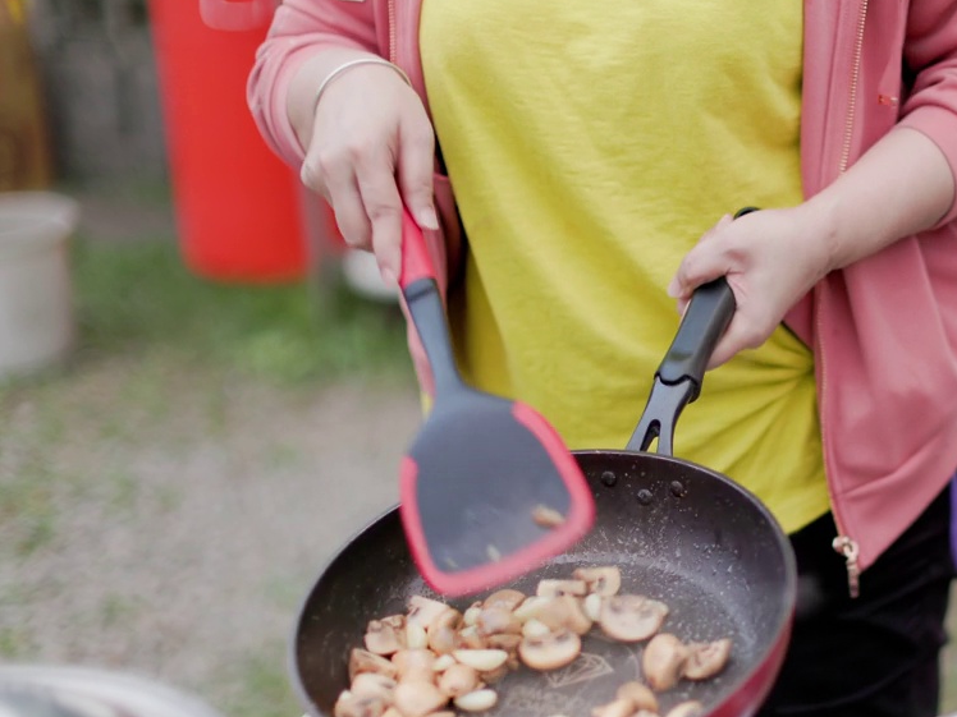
Q1. how wide is the red spatula at 479,467, more than 0.038 m? Write 1 for yes and 0 for no.
A1. 1

Q2. So how far away from us is the black pan at 650,551 in this picture in metres?
A2. 1.38 m

Q3. Work out how far the red spatula at 479,467 is from the camera's viewpoint. Use metres.
A3. 1.28 m

